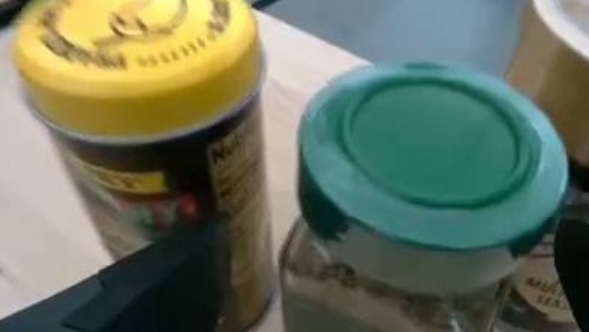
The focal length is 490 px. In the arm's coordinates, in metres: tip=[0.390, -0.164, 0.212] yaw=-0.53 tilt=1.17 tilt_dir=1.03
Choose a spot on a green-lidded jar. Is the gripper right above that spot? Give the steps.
Green-lidded jar: at (417, 211)
Where the gripper would land: (397, 237)
Offset right in the image ≈ -0.001 m
Offset up in the image ≈ -0.019 m, after correcting for the viewing angle (in raw pixels, the point is above the landing spot)
Image right, in the arm's axes = (cos(yaw), sin(yaw)) = (cos(-0.53), sin(-0.53)) = (0.863, -0.506)
Image up, in the arm's axes = (-sin(yaw), cos(yaw)) = (0.506, 0.863)
Move = offset right × image right + offset up × image up = -0.001 × (0.863, -0.506) + (-0.019) × (0.506, 0.863) = (-0.010, -0.016) m
Target = tip + move = (0.390, -0.164) + (-0.010, -0.016) = (0.380, -0.180) m
Length of the move = √((-0.010)² + (-0.016)²) = 0.019 m
Lined up (within 0.02 m)? 0.019 < 0.02, so yes
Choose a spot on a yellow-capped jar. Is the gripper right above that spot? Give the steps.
Yellow-capped jar: at (144, 135)
Where the gripper would land: (397, 237)
Offset right in the image ≈ -0.050 m
Offset up in the image ≈ 0.003 m
Image right, in the arm's axes = (cos(yaw), sin(yaw)) = (cos(-0.53), sin(-0.53)) = (0.863, -0.506)
Image up, in the arm's axes = (-sin(yaw), cos(yaw)) = (0.506, 0.863)
Move = offset right × image right + offset up × image up = -0.050 × (0.863, -0.506) + 0.003 × (0.506, 0.863) = (-0.042, 0.028) m
Target = tip + move = (0.390, -0.164) + (-0.042, 0.028) = (0.348, -0.136) m
Length of the move = √((-0.042)² + 0.028²) = 0.050 m
Lined up (within 0.02 m)? 0.050 ≥ 0.02, so no
